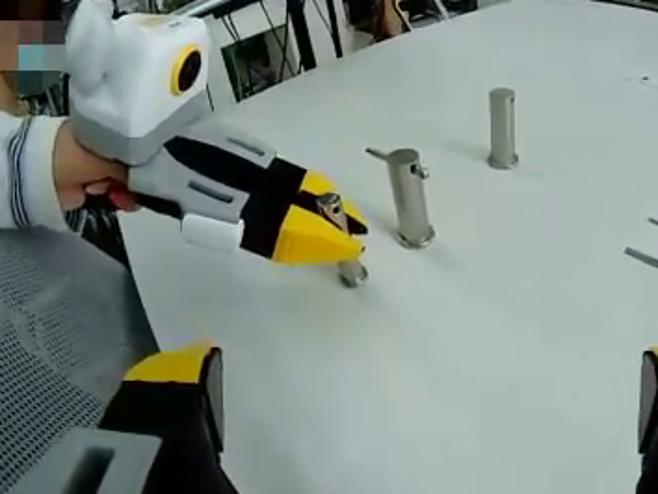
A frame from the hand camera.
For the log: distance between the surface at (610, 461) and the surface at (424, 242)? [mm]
I get 176 mm.
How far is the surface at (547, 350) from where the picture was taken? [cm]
17 cm from the camera.
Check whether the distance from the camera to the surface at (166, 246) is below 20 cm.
no
